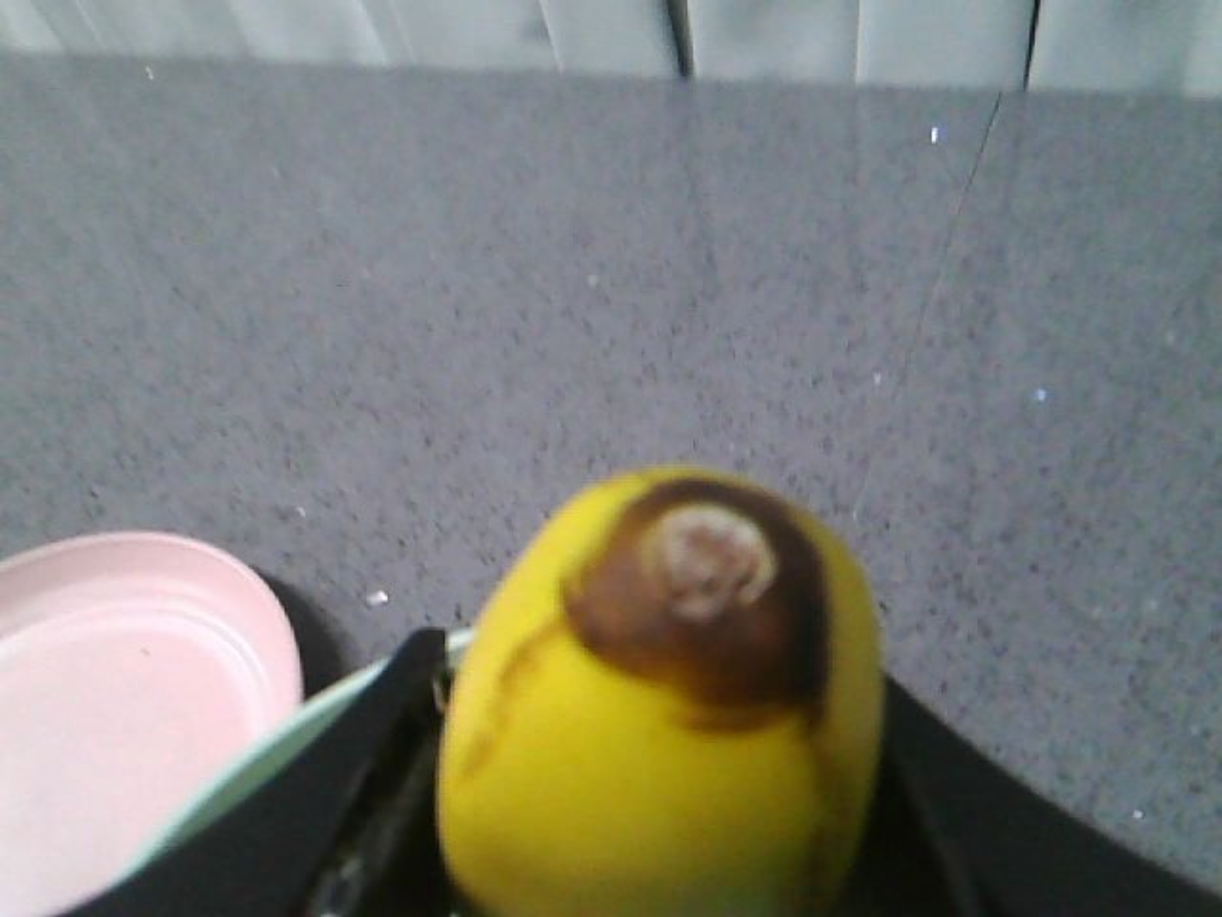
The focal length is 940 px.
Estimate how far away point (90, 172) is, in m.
0.641
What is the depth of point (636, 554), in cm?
7.5
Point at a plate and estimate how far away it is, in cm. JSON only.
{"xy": [149, 663], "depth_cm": 34.2}
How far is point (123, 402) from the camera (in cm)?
46.1
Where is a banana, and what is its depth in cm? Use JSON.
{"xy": [663, 717], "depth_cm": 6.7}
